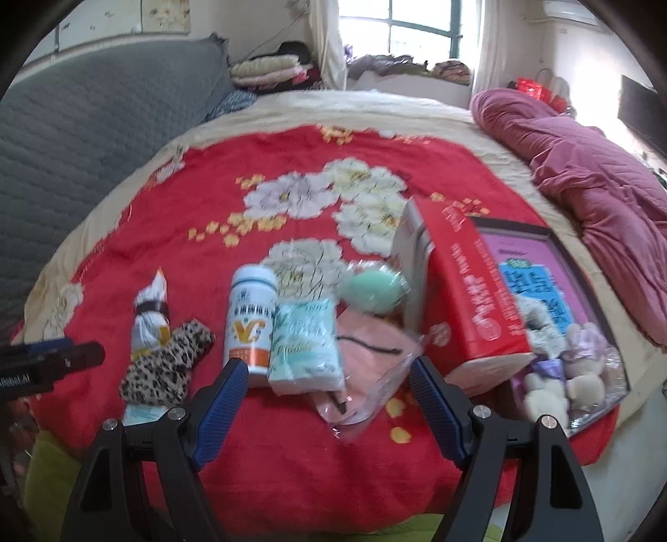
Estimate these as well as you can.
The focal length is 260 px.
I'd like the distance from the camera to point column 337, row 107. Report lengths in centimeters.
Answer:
It's 95.2 centimeters away.
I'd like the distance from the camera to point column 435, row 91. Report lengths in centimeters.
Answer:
It's 202.9 centimeters away.
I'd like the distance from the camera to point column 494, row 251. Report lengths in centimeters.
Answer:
It's 30.8 centimeters away.
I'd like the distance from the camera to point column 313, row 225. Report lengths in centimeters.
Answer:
It's 33.7 centimeters away.
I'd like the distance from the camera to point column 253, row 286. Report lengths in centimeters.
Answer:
It's 22.5 centimeters away.
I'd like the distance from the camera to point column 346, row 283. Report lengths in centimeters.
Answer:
It's 25.1 centimeters away.
